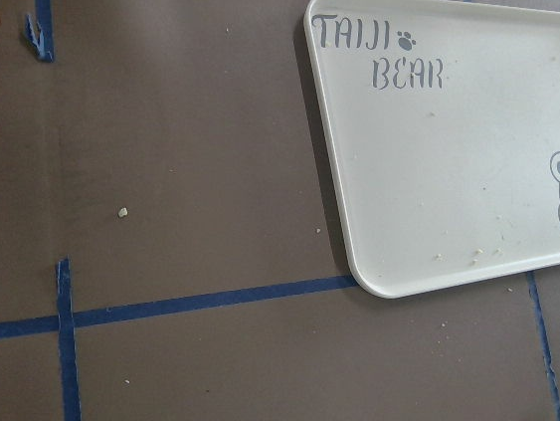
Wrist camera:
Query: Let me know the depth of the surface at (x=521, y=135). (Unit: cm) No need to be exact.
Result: 47 centimetres
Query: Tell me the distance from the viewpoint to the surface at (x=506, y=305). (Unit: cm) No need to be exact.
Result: 42 centimetres
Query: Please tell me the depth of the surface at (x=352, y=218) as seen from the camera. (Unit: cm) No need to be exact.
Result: 38 centimetres
